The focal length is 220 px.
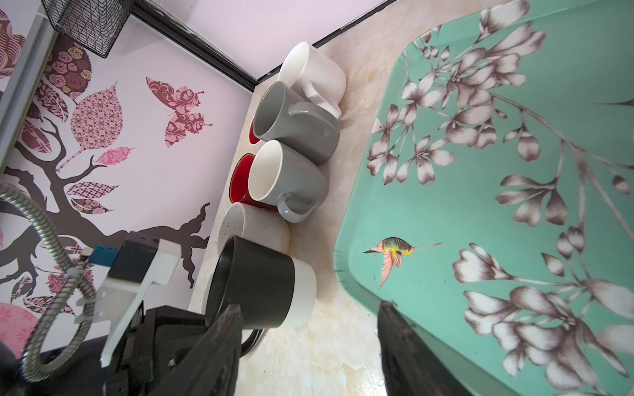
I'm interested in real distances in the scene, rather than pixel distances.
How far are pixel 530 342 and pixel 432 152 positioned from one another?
0.164m

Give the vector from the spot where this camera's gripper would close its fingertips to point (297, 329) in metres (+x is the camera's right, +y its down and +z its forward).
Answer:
(-0.017, 0.136, 0.224)

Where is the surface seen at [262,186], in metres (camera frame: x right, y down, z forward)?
(-0.069, -0.006, 0.330)

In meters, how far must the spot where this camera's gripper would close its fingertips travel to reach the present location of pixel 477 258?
0.170

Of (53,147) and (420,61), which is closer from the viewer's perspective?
(420,61)

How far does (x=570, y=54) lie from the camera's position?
0.179m

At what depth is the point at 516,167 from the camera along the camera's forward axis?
185 mm

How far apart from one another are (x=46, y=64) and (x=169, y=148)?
0.899 ft

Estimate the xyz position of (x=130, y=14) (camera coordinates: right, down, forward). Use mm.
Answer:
(-445, -410, 554)

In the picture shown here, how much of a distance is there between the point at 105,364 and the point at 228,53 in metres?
0.715

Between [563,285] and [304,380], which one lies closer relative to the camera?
[563,285]

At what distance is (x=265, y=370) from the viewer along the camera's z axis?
34.4cm

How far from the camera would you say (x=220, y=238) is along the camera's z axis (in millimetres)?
376

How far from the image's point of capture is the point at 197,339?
0.220 meters

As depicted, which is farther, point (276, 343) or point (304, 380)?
point (276, 343)

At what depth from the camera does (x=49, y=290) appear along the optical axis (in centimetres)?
51.1

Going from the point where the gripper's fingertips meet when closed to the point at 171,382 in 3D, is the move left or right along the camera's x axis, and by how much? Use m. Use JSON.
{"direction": "left", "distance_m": 0.036}

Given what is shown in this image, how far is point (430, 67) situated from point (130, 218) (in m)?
0.735

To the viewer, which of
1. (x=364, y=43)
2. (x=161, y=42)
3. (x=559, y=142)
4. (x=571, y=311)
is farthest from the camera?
(x=161, y=42)

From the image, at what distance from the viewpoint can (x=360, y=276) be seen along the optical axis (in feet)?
0.867

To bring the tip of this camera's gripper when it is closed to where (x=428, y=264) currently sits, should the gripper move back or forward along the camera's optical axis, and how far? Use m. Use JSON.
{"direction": "forward", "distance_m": 0.119}

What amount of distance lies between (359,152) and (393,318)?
0.261m

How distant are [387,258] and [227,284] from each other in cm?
16.7

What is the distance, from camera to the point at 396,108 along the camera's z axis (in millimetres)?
292

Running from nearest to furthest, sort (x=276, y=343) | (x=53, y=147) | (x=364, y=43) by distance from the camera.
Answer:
(x=276, y=343)
(x=364, y=43)
(x=53, y=147)

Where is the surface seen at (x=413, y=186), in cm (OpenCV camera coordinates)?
(11.7, -0.4, 24.6)

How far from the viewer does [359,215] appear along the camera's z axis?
288 millimetres
